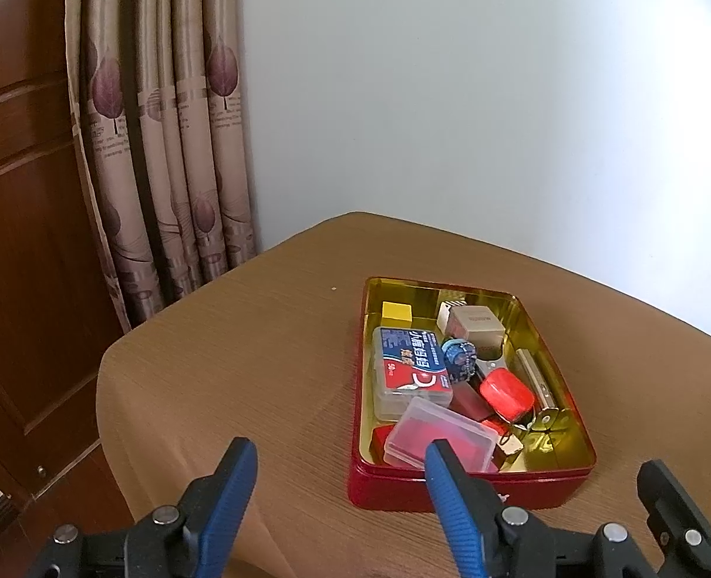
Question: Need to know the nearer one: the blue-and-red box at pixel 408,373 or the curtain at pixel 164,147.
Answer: the blue-and-red box

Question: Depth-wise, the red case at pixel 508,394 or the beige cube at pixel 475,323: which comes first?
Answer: the red case

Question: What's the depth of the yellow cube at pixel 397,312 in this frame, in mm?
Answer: 382 mm

